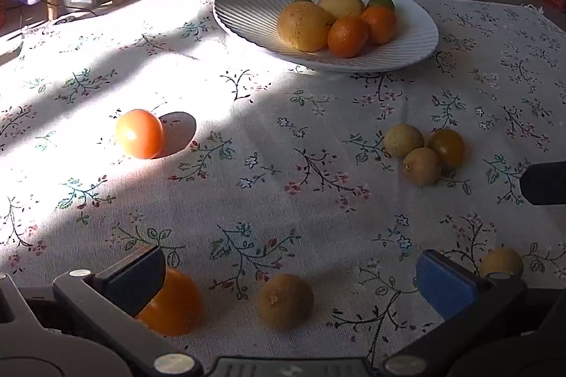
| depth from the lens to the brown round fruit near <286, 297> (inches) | 6.6 |
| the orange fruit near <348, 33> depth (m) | 0.309 |
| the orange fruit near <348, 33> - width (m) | 0.031 |
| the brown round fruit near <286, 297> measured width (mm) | 27 |
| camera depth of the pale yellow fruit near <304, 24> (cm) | 31.3 |
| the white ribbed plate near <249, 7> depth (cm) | 35.3 |
